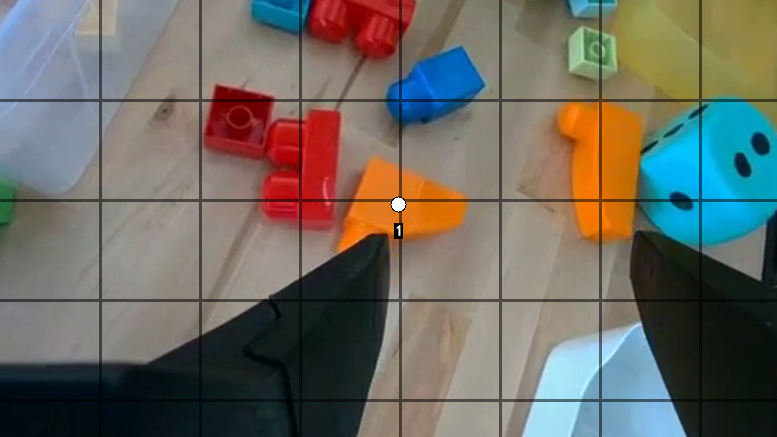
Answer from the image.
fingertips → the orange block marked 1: 193 millimeters
